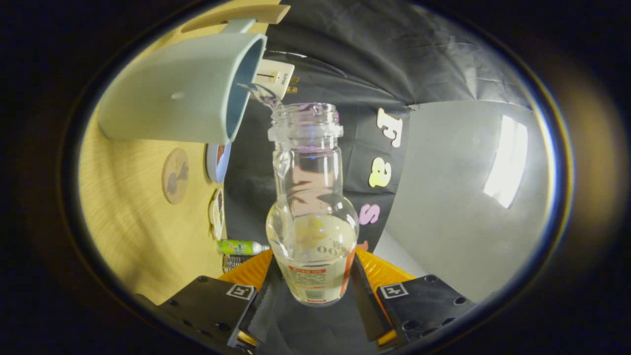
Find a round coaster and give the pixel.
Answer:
[175,176]

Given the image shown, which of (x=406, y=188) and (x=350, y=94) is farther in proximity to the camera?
(x=406, y=188)

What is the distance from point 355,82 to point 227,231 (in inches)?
54.43

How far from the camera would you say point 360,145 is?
1066 millimetres

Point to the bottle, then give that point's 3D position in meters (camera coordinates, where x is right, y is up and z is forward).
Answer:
[310,207], at (-0.005, -0.015, 0.088)

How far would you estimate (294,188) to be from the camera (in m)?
0.086

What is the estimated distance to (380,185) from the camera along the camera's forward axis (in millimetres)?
1256

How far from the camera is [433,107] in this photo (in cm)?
108.5

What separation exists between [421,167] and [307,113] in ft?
5.008

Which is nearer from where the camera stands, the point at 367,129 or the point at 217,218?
the point at 217,218

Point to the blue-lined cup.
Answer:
[182,96]

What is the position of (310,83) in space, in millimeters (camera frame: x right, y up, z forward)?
(-52, 681, 780)

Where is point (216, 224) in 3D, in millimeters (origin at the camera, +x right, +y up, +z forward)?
(-273, -123, 351)

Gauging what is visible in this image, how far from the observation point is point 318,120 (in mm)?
77

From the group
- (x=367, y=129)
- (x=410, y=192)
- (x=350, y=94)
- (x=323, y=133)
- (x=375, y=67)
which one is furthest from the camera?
(x=410, y=192)

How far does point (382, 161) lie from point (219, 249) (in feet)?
4.039

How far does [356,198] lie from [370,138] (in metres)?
0.516

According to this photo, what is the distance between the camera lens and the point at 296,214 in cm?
8.8

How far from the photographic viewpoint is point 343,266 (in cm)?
9.4

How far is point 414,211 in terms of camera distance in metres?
1.320
